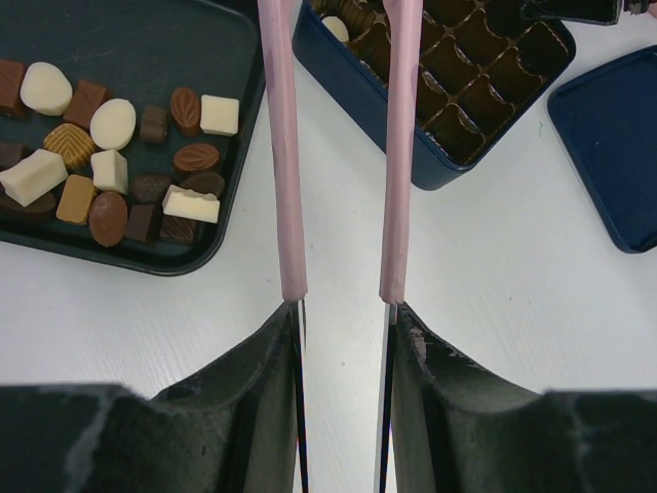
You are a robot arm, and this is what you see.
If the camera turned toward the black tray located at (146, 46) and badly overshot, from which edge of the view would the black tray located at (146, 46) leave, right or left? right
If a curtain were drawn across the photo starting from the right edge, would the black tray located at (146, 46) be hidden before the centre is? no
